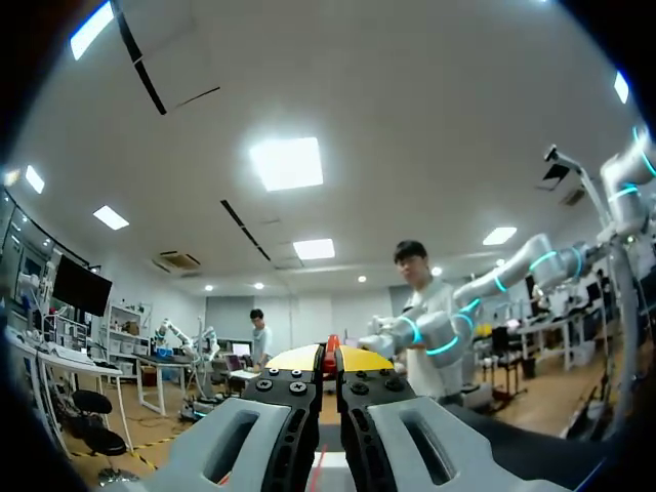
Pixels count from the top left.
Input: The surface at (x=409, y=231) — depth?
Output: About 124.9in
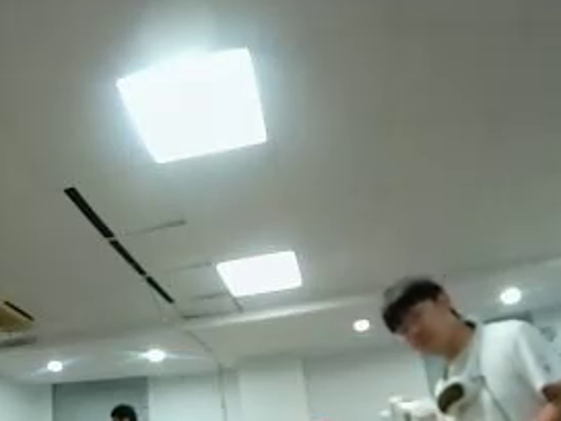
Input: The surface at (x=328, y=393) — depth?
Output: About 187.8in
